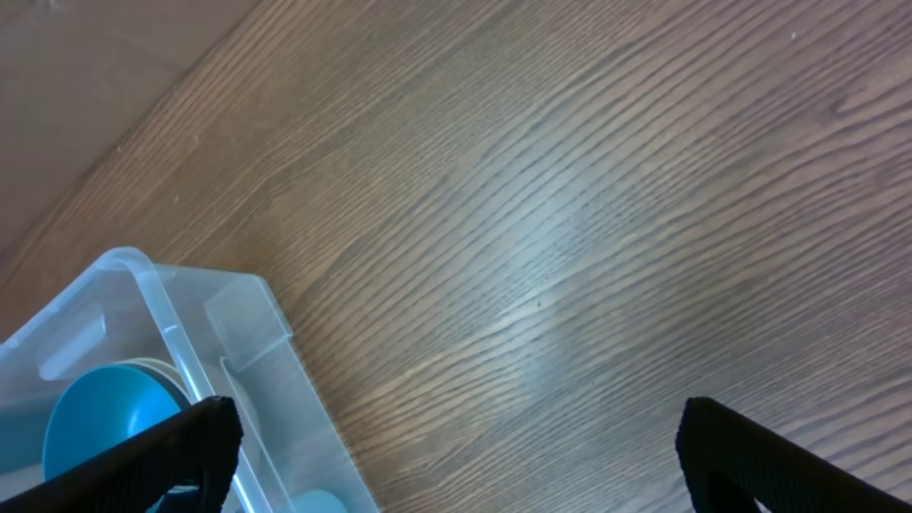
[request] Does the container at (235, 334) appear on the left or right relative to the tool tip? Answer in JSON.
[reply] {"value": "left"}
[request] I need the approach-axis distance from the fingertips to the container. (Unit: inches) Round it. Answer in JSON.
[reply] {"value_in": 12}
